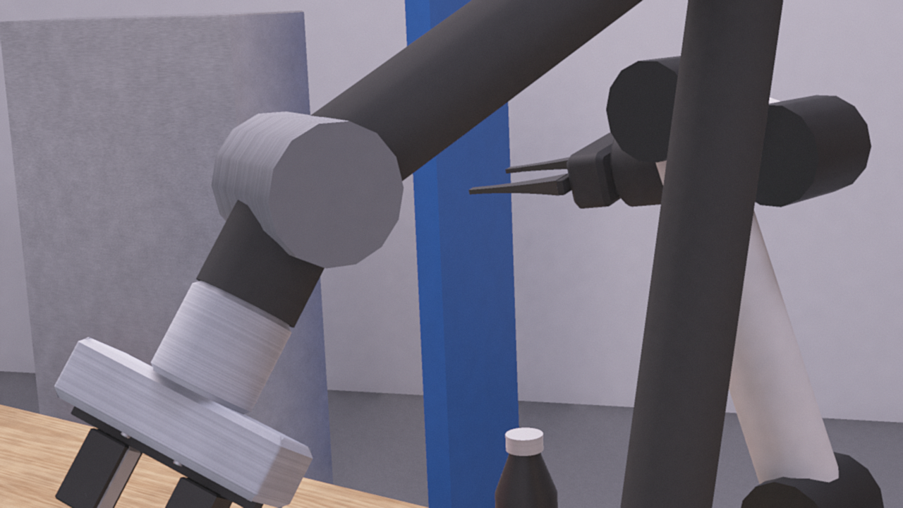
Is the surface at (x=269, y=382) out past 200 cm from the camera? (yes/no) Yes.
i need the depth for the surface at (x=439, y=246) 346 cm.
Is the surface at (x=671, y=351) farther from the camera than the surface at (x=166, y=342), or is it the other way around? The surface at (x=671, y=351).
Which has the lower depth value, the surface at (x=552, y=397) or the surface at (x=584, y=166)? The surface at (x=584, y=166).
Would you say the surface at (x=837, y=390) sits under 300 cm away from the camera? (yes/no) No.
